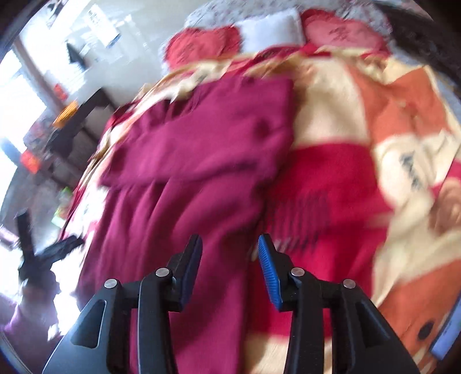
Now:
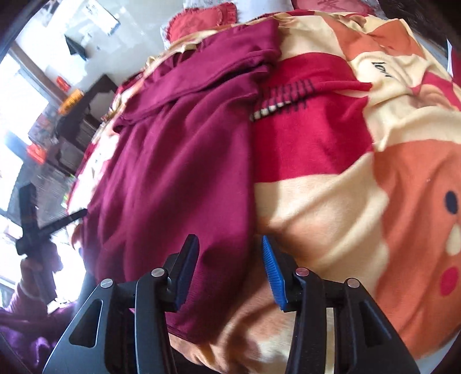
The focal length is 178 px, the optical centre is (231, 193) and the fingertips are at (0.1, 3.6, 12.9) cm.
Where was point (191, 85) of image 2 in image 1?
[181, 168]
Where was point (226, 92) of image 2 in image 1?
[223, 204]
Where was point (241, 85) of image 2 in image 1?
[241, 198]
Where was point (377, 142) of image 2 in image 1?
[376, 294]
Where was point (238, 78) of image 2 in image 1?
[238, 184]
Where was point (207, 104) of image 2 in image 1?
[199, 214]
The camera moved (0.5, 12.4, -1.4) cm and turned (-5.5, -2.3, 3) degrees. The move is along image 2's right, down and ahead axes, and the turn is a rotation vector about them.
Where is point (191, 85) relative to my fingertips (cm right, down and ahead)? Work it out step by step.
Same point in image 1: (181, 168)
Lens distortion: too large to triangulate
Depth ≈ 25.2 cm
Right of the camera ≈ -6.6 cm
Down from the camera ≈ -17.9 cm
Offset = (right, down, depth) - fingertips = (-6.6, -17.9, 25.2) - (0.1, 3.6, 12.9) = (-6.7, -21.5, 12.3) cm
Between the fingers? no
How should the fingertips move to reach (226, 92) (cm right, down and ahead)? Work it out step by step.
Same point in image 1: (223, 204)
Lens distortion: too large to triangulate
Depth ≈ 20.1 cm
Right of the camera ≈ -0.5 cm
Down from the camera ≈ -12.9 cm
Offset = (right, down, depth) - fingertips = (-0.5, -12.9, 20.1) - (0.1, 3.6, 12.9) = (-0.6, -16.5, 7.2) cm
Between the fingers? no
